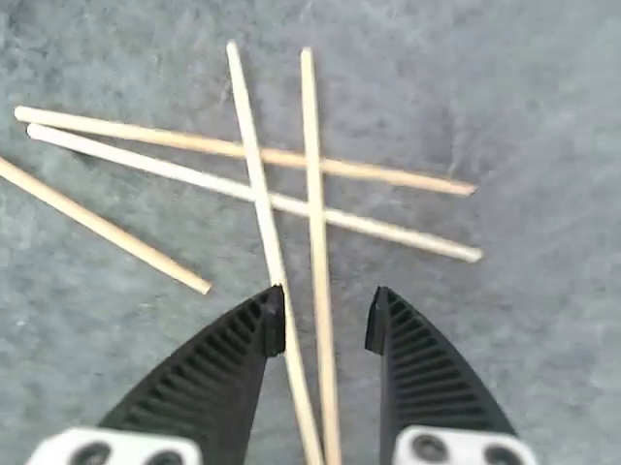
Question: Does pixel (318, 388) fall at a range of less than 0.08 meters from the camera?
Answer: nope

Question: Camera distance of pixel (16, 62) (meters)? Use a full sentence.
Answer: In this image, the depth of pixel (16, 62) is roughly 0.172 meters.

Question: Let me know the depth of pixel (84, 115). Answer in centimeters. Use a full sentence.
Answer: From the lens, pixel (84, 115) is about 17.6 centimeters away.

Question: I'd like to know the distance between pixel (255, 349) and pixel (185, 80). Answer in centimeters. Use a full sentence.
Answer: A string stretched from pixel (255, 349) to pixel (185, 80) would measure 12.9 centimeters.

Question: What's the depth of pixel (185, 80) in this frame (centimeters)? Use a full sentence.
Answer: The estimated depth of pixel (185, 80) from the camera is 18.5 centimeters.

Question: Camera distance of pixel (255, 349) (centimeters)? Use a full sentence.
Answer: In camera coordinates, pixel (255, 349) has a depth of 10.6 centimeters.

